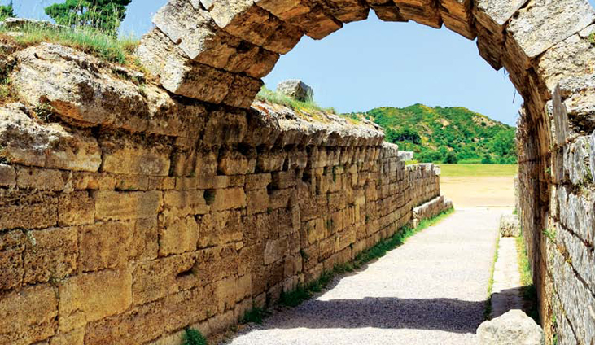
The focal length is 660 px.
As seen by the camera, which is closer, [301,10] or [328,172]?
[301,10]

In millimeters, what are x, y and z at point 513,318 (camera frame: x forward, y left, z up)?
(5753, -1840, -1245)

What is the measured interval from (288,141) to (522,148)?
7.91 meters

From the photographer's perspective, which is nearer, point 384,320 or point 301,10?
point 301,10

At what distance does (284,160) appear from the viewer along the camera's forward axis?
9.76 m

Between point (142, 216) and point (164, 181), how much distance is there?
0.53 metres

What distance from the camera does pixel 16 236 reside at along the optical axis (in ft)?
16.0

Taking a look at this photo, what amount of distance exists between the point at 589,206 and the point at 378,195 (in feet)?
39.0

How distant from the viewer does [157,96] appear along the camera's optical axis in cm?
652

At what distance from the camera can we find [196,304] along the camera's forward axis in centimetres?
742

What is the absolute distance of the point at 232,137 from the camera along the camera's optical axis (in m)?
7.99

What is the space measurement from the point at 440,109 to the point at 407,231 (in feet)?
166

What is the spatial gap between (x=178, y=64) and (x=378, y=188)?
30.8 feet

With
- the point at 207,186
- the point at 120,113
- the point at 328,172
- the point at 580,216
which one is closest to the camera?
the point at 580,216

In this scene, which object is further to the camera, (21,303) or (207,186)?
(207,186)

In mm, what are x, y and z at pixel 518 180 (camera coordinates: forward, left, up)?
(20237, -6670, -227)

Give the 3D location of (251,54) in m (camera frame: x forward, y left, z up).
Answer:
(7.38, 0.51, 1.32)

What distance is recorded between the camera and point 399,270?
12.8 metres

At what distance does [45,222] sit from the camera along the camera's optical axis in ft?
17.1

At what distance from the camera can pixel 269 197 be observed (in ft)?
30.7

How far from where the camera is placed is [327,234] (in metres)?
11.7

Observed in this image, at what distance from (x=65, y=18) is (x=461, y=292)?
7.13m

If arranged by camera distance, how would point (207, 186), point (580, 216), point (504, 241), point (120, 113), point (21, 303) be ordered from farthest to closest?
point (504, 241) > point (207, 186) > point (120, 113) > point (21, 303) > point (580, 216)
